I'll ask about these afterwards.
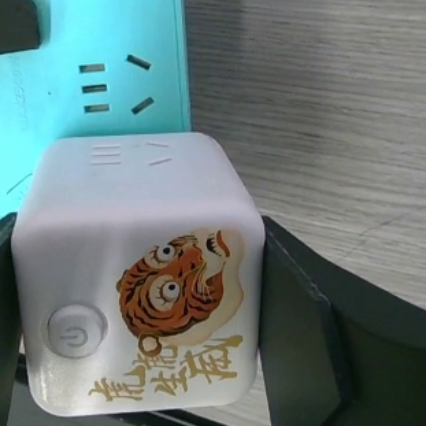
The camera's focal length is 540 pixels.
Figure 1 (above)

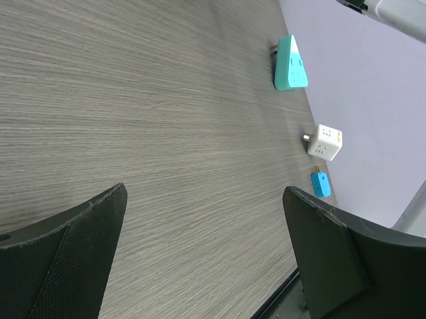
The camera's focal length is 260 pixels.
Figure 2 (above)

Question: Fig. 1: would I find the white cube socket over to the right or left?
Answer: left

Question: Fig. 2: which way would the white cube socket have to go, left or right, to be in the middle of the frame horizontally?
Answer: left

